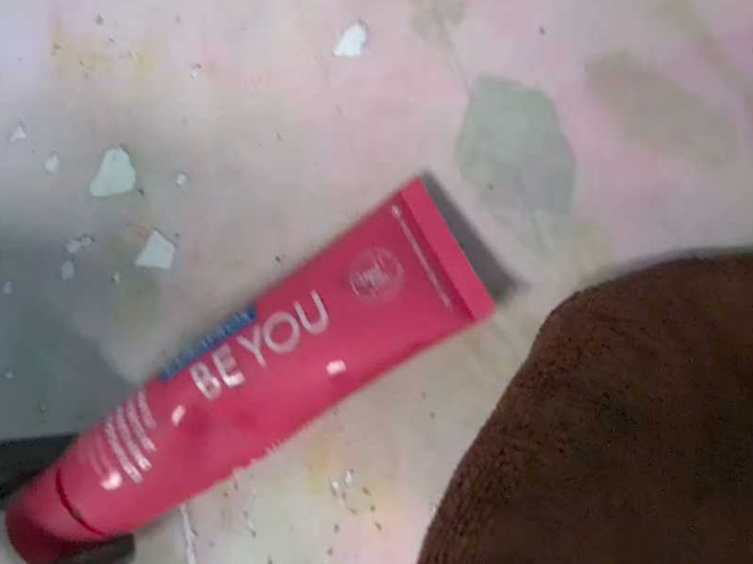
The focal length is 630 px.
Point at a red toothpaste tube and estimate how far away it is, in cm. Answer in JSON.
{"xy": [388, 290], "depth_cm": 17.2}
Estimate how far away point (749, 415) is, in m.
0.132
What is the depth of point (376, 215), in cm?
18.0
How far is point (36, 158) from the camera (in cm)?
25.0
